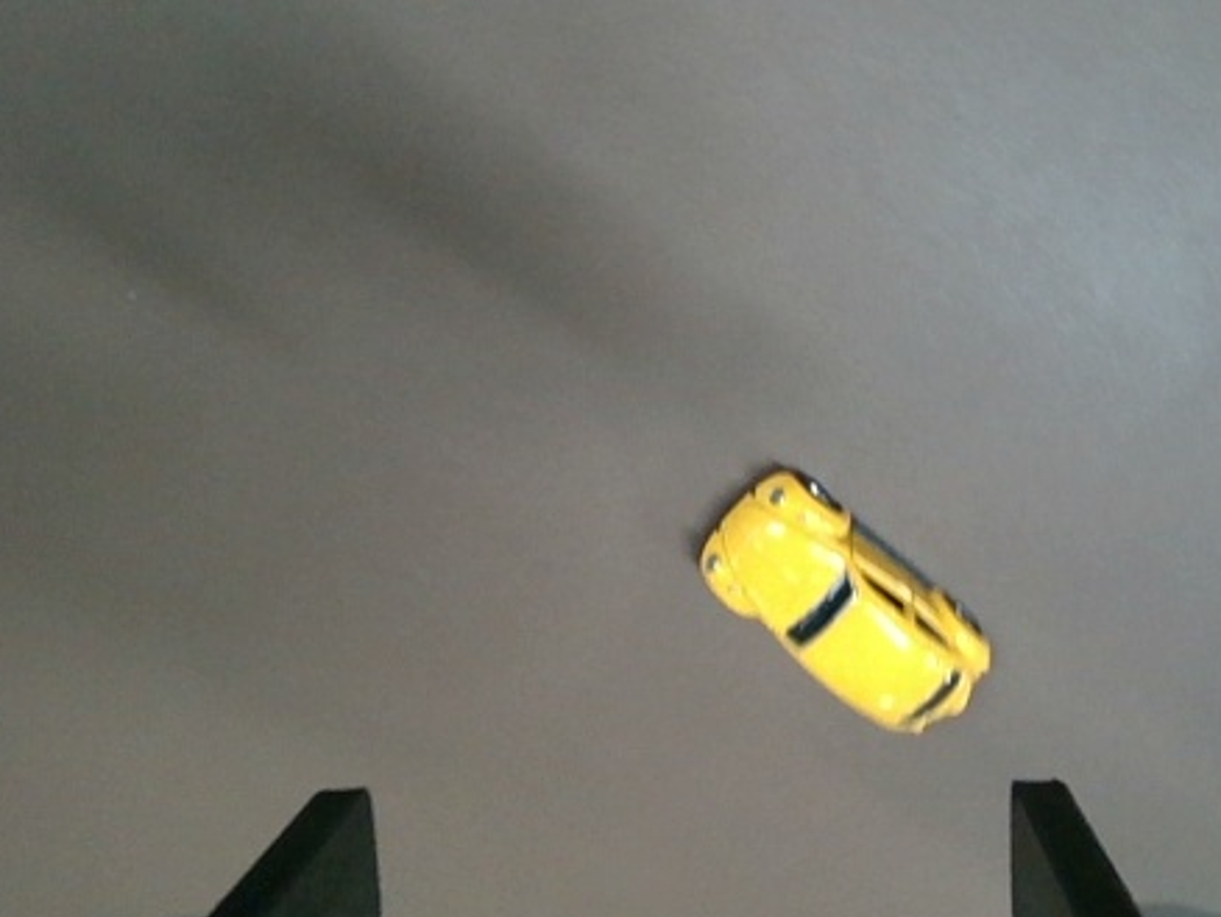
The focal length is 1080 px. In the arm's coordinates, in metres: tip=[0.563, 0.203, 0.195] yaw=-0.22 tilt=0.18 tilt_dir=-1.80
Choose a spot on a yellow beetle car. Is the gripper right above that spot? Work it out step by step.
Yellow beetle car: at (790, 556)
Spot straight below the gripper: (727, 420)
Offset right in the picture ≈ 0.020 m
Offset up in the picture ≈ -0.038 m
Picture right, in the arm's axes = (cos(yaw), sin(yaw)) = (cos(-0.22), sin(-0.22)) = (0.976, -0.218)
Picture up, in the arm's axes = (-sin(yaw), cos(yaw)) = (0.218, 0.976)
Move = offset right × picture right + offset up × picture up = 0.020 × (0.976, -0.218) + (-0.038) × (0.218, 0.976) = (0.011, -0.041) m
Goal = tip + move = (0.563, 0.203) + (0.011, -0.041) = (0.574, 0.162) m
Length of the move = √(0.011² + (-0.041)²) = 0.042 m
Lined up (within 0.02 m)? 0.042 ≥ 0.02, so no
